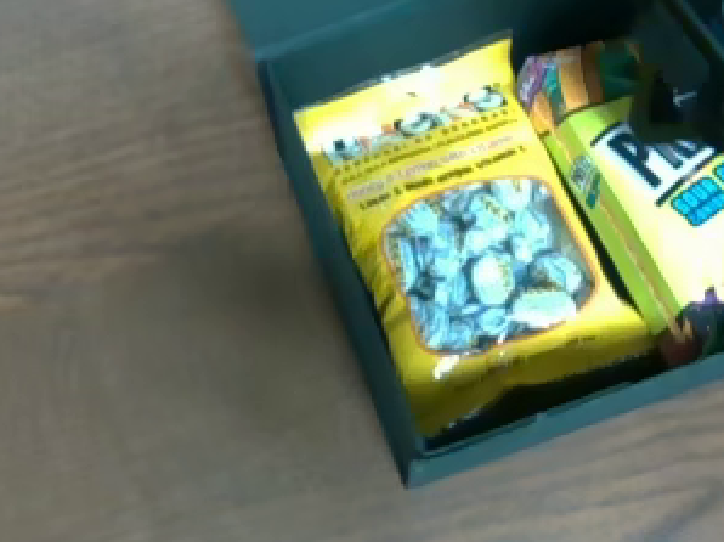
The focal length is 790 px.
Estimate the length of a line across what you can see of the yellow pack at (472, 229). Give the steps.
True size ~ 15.7 cm
Endpoints: (408, 71), (534, 382)
Size in the image = sqrt((534 - 408)**2 + (382 - 71)**2) = 336 px
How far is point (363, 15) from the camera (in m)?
0.337
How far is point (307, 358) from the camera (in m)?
0.374
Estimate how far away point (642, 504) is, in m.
0.331
